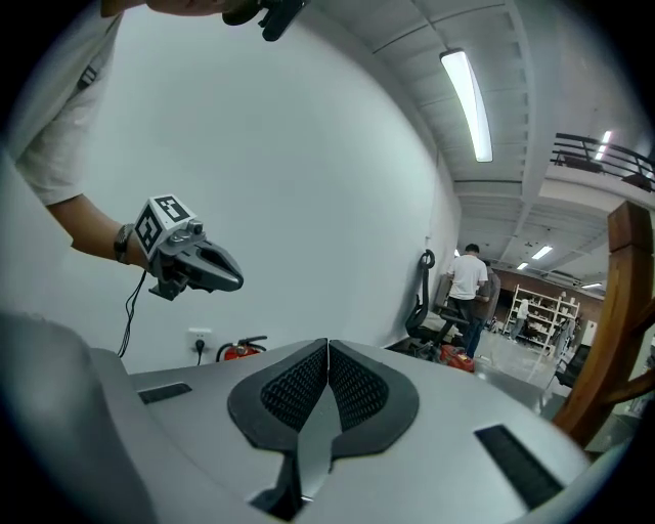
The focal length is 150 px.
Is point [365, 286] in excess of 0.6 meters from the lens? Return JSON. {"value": true}
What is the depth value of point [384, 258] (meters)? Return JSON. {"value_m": 1.087}
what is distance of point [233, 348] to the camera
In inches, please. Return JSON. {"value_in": 19.4}
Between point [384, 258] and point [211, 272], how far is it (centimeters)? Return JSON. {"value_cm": 106.6}
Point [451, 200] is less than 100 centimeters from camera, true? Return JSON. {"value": false}
